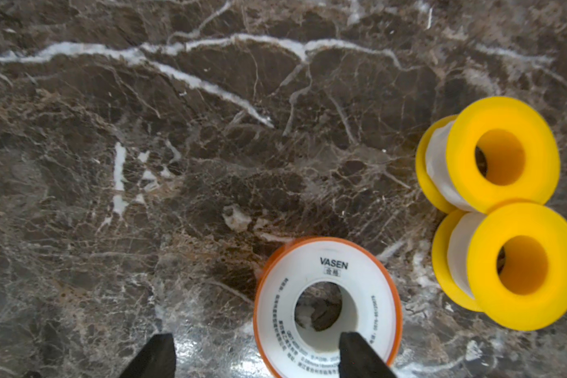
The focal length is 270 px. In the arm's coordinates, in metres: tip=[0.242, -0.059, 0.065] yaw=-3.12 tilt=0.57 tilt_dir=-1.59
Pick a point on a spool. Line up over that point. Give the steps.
Spool: at (299, 353)
Where the gripper would land: (253, 310)
Gap right in the picture ≈ 0.023 m
Gap up in the picture ≈ -0.018 m
Picture right, in the arm's axes = (cos(yaw), sin(yaw)) = (cos(-3.12), sin(-3.12)) = (-1.000, -0.022)
Picture up, in the arm's axes = (-sin(yaw), cos(yaw)) = (0.022, -1.000)
Move = gap right * picture right + gap up * picture up = 0.023 * (-1.000, -0.022) + (-0.018) * (0.022, -1.000) = (-0.023, 0.017) m
New position = tip + move = (0.242, -0.059) + (-0.023, 0.017) = (0.219, -0.042) m
Distance to move = sqrt((-0.023)^2 + 0.017^2) = 0.029 m
Lined up before the move (within 0.02 m)? 0.029 >= 0.02, so no
